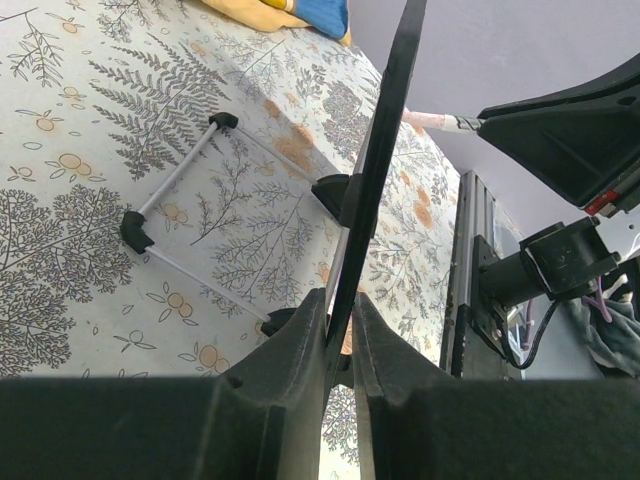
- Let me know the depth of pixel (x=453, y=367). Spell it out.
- four hundred twenty-five millimetres
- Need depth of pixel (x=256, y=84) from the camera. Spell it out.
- four hundred sixteen millimetres
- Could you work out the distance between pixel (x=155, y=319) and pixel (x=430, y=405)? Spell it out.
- two hundred twenty-two millimetres
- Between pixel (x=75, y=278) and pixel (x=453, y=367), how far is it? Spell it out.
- three hundred forty-seven millimetres
